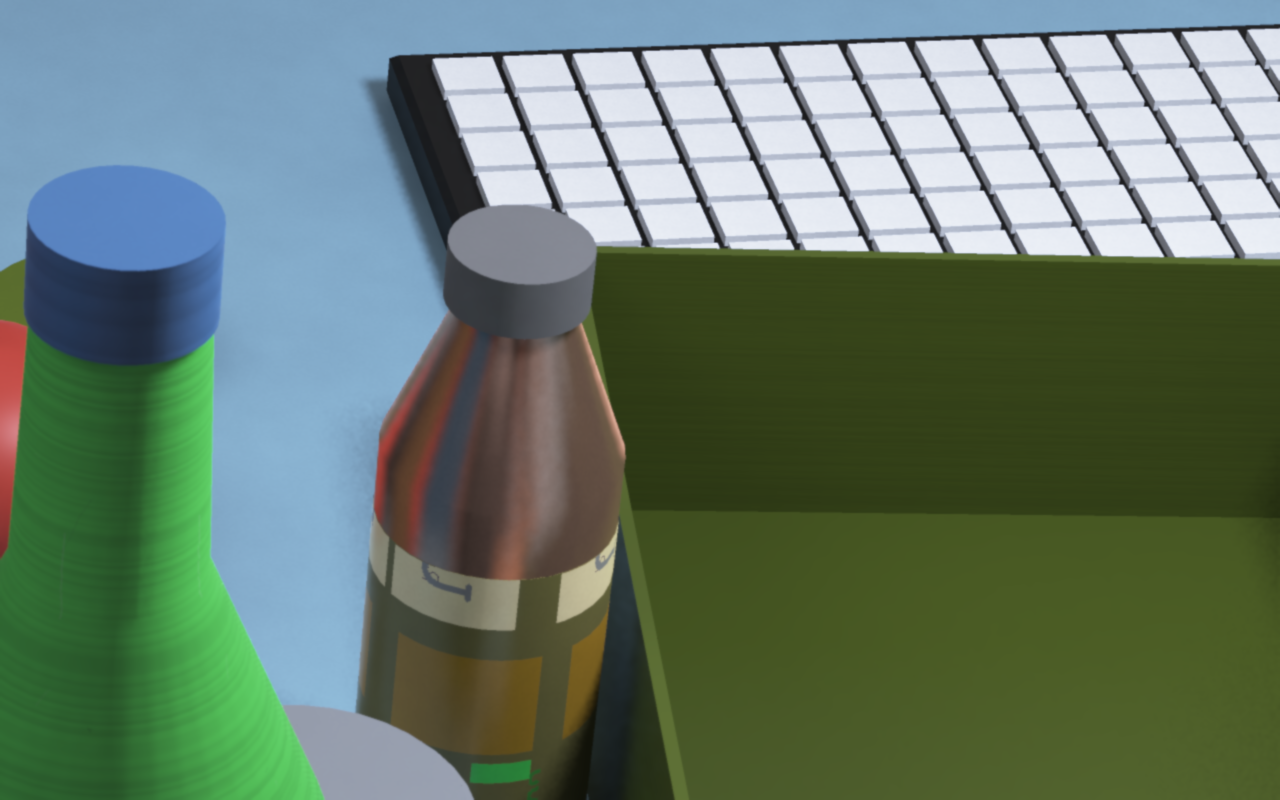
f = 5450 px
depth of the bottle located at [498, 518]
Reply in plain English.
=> The range from the camera to the bottle located at [498, 518] is 110 cm.
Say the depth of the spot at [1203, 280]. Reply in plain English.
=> In this image, the depth of the spot at [1203, 280] is roughly 128 cm.
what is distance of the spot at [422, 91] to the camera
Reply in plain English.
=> Measured from the camera, the spot at [422, 91] is 143 cm away.
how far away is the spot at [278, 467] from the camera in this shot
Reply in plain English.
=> In this image, the depth of the spot at [278, 467] is roughly 130 cm.
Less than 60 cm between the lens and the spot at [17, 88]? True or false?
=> false
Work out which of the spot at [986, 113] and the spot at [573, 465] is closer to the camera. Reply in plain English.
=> Of the two, the spot at [986, 113] and the spot at [573, 465], the one nearest the camera is the spot at [573, 465].
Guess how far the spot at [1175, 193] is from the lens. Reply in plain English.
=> The range from the camera to the spot at [1175, 193] is 142 cm.
